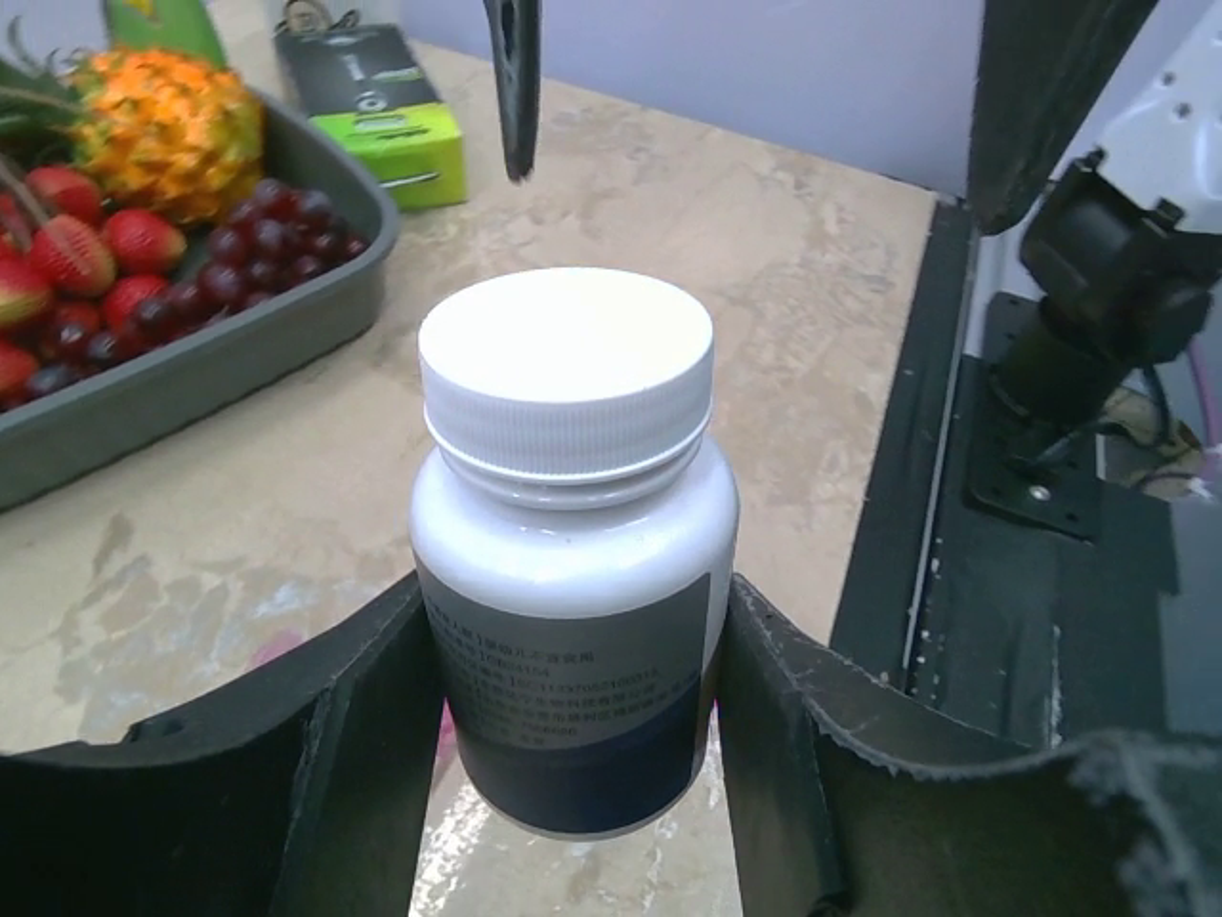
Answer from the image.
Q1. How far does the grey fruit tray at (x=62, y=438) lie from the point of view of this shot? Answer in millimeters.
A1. 334 mm

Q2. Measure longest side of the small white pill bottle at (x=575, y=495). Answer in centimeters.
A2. 9.5 cm

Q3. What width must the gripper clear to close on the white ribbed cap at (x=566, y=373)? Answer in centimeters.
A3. 3.5 cm

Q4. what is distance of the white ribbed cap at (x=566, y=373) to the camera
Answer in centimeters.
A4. 8.8 cm

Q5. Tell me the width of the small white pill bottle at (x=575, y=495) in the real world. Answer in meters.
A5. 0.045 m

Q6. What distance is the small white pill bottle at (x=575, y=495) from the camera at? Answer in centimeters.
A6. 9.1 cm

